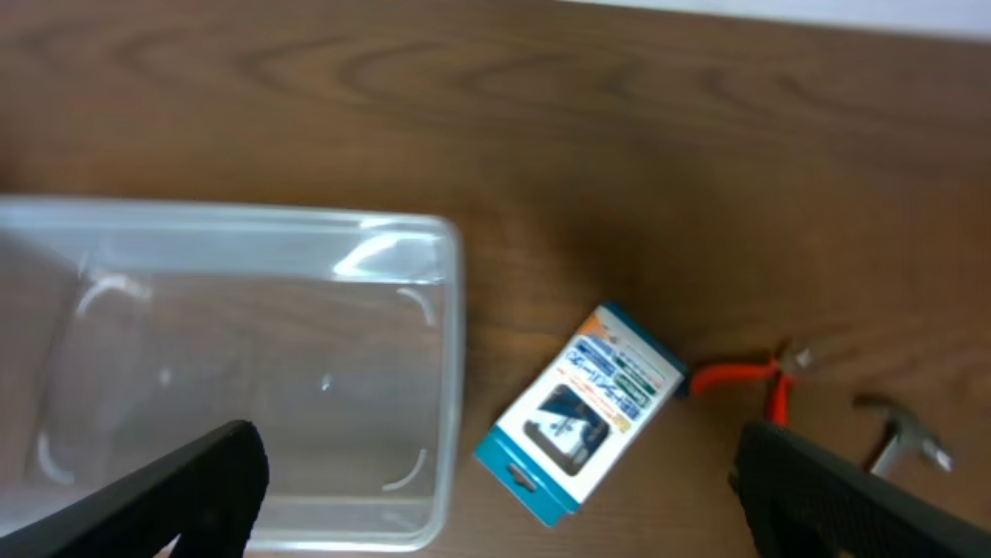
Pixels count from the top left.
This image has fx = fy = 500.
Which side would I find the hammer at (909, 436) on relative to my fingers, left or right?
Right.
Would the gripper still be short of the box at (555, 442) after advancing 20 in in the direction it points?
No.
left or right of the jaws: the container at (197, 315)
Left.
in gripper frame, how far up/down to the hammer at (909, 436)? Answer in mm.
Down 186 mm.
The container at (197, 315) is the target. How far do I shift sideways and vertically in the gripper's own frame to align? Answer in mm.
Left 227 mm; down 115 mm.
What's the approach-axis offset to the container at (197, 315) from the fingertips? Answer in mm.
263 mm.
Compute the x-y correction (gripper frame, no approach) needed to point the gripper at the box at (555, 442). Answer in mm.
Right 42 mm; down 174 mm.
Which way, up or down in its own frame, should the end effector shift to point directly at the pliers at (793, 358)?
Down.
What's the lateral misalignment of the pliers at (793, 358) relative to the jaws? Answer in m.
Right 0.231 m.
